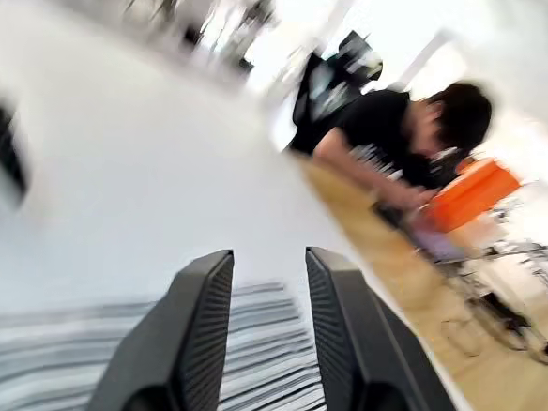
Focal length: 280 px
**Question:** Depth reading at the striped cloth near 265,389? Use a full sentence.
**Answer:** The range from the camera to the striped cloth near 265,389 is 0.263 metres.

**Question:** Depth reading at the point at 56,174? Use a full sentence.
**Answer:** The range from the camera to the point at 56,174 is 0.355 metres.

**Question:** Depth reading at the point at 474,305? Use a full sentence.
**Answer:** The range from the camera to the point at 474,305 is 0.675 metres.

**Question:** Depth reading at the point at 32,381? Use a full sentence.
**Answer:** The range from the camera to the point at 32,381 is 0.194 metres.

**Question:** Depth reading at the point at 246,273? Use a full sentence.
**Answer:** The range from the camera to the point at 246,273 is 0.372 metres.

